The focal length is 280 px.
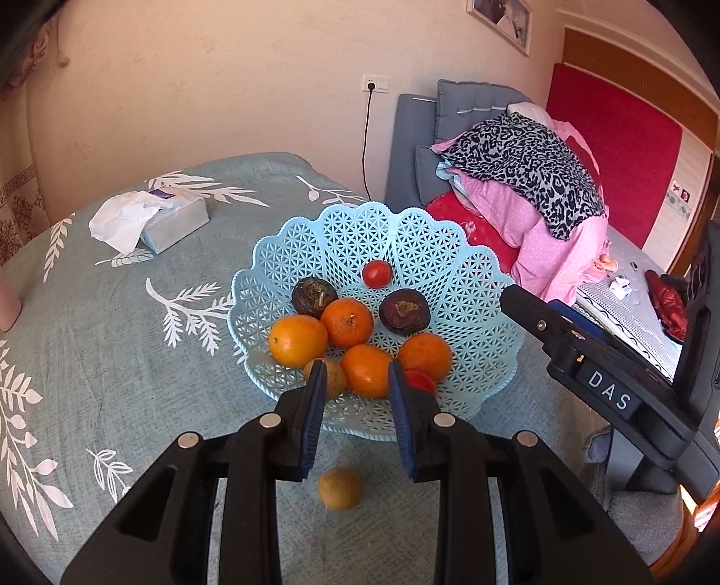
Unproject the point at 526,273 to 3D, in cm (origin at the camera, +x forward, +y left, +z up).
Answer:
(100.8, -71.4, 9.8)

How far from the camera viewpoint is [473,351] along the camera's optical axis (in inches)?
7.71

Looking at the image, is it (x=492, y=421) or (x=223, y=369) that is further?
(x=223, y=369)

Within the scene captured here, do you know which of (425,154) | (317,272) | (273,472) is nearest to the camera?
(273,472)

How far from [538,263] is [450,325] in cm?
100.6

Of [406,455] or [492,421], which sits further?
[492,421]

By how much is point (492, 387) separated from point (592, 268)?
1.269 m

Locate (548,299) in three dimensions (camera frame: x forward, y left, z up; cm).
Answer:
(95.6, -79.8, -0.9)

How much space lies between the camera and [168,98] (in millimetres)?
615

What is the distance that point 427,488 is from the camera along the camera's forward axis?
5.58 inches

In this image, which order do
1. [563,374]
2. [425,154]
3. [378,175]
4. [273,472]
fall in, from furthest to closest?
[378,175] > [425,154] > [563,374] > [273,472]

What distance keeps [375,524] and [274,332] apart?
13.8 cm

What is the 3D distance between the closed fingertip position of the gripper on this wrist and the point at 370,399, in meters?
0.059

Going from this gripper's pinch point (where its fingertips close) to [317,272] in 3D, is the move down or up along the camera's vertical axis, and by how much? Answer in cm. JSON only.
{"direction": "up", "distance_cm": 5.7}

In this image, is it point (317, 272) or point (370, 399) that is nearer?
point (370, 399)

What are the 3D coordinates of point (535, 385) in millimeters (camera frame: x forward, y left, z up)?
(189, -150, -74)

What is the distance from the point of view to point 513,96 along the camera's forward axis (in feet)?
4.430

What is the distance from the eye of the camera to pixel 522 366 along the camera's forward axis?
0.204 meters

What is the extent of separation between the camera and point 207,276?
10.30 inches

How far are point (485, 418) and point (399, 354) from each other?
83 mm

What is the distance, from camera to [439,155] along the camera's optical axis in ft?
4.046

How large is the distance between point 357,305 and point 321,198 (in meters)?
0.253

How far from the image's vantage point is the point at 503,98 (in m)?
1.299

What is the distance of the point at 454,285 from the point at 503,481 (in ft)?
0.656

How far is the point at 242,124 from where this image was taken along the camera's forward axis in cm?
86.9

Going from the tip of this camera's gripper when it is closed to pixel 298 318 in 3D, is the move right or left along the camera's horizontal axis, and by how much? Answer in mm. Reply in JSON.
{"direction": "left", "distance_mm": 37}

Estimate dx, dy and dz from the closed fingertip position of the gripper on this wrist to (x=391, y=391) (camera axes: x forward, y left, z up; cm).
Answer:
(-2.2, -1.5, -0.4)
